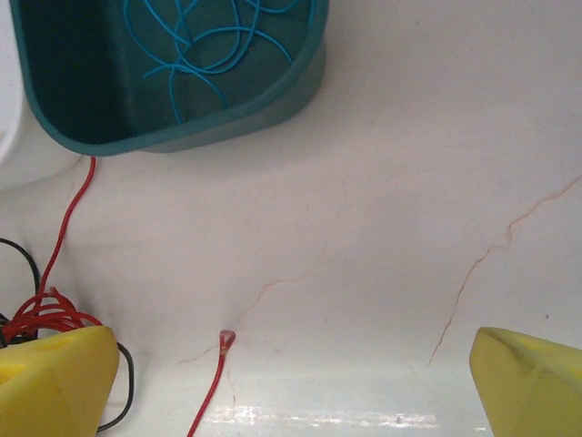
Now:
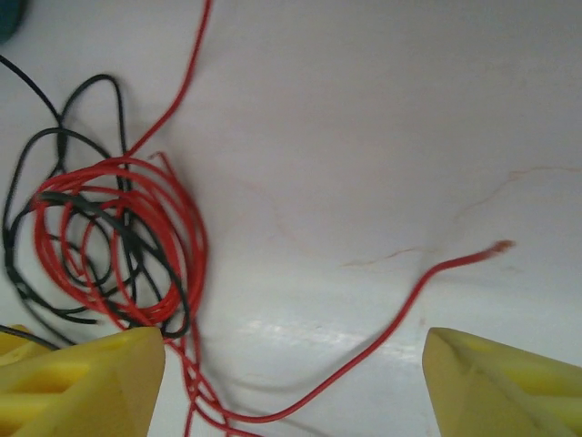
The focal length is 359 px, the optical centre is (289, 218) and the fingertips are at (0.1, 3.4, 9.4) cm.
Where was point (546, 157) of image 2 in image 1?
[280, 274]
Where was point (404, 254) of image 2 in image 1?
[212, 350]
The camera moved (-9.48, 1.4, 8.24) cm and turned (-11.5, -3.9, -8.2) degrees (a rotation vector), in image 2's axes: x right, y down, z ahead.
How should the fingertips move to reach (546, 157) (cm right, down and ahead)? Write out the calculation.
In image 1: (280, 274)
Lens distortion: small
With the camera's turn undone = (280, 274) rotated by (11.5, 3.9, 8.2) degrees = (302, 202)
Shift in x = 302 - 546 = -244 px
Pixels from centre = 302 - 289 = 13 px
Depth = (focal length * move right - pixels from centre * move ahead) / shift = (359 * (-9.48) - 13 * 8.24) / (-244) = (-3403.32 - 107.12) / (-244) = -3510.44 / (-244) = 14.4 cm
Right of the camera ~ 10.5 cm
Down from the camera ~ -2.5 cm
From the fingertips = (right, down, depth) - fingertips = (10.5, -2.5, 14.4) - (0.1, 3.4, 9.4) = (10.4, -5.9, 5.0) cm
Between the fingers? no
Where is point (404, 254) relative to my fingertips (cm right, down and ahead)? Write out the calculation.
In image 1: (212, 350)
Lens distortion: small
With the camera's turn undone = (212, 350) rotated by (11.5, 3.9, 8.2) degrees = (228, 262)
Shift in x = 228 - 404 = -176 px
Pixels from centre = 228 - 289 = -61 px
Depth = (focal length * move right - pixels from centre * move ahead) / shift = (359 * (-9.48) - (-61) * 8.24) / (-176) = (-3403.32 - (-502.64)) / (-176) = -2900.68 / (-176) = 16.5 cm
Right of the camera = (x - centre x) * depth / focal length = (404 - 289) * 16.5 / 359 = 5.3 cm
Down from the camera = (y - centre y) * depth / focal length = (254 - 218) * 16.5 / 359 = 1.7 cm
From the fingertips = (right, down, depth) - fingertips = (5.3, 1.7, 16.5) - (0.1, 3.4, 9.4) = (5.2, -1.7, 7.1) cm
Between the fingers? no
